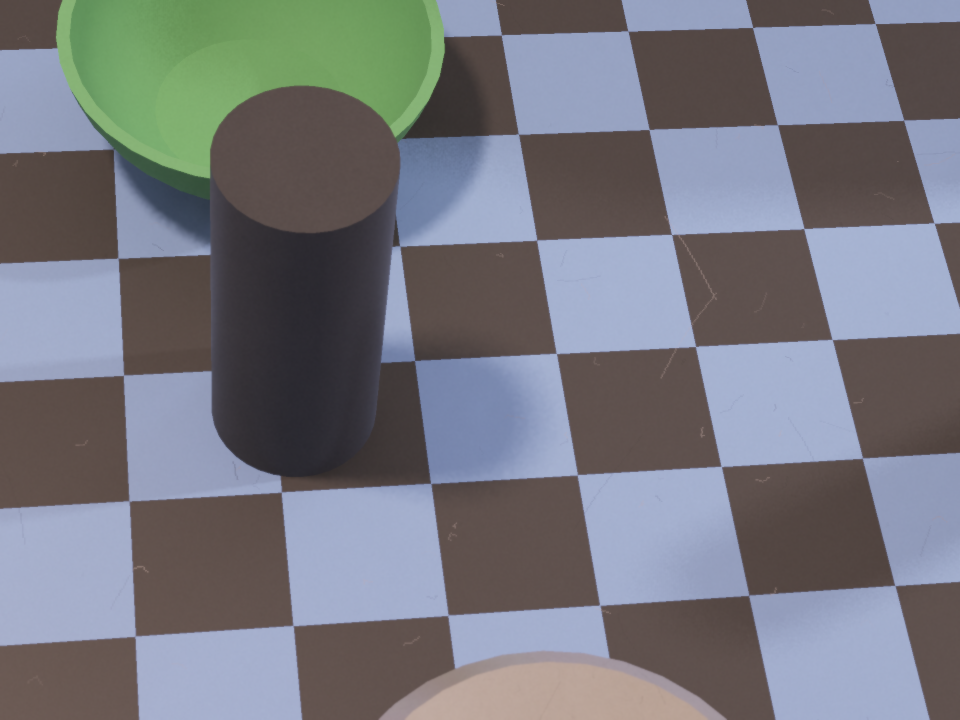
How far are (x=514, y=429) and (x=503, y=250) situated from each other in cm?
5.0

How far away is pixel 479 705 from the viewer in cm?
35.0

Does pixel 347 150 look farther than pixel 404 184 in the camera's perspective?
No

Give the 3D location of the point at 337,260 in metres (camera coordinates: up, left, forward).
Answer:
(0.019, 0.027, 0.437)

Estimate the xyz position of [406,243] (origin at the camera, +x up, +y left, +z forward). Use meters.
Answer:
(0.027, 0.017, 0.538)

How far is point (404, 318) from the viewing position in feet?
1.724

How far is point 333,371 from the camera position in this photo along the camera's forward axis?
18.44 inches

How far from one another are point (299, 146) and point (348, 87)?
0.120m

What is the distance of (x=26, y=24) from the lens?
1.855 feet

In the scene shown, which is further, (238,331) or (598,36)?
(598,36)

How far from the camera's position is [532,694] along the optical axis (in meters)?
0.352

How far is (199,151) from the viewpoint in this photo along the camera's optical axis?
21.36 inches

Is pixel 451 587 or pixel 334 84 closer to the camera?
pixel 451 587

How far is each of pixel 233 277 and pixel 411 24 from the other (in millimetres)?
120

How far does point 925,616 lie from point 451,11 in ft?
0.645

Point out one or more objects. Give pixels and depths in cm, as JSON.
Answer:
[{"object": "bowl", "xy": [233, 58], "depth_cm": 56.0}]

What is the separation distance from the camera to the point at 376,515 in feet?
1.624

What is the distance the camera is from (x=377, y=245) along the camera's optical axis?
44.3 centimetres
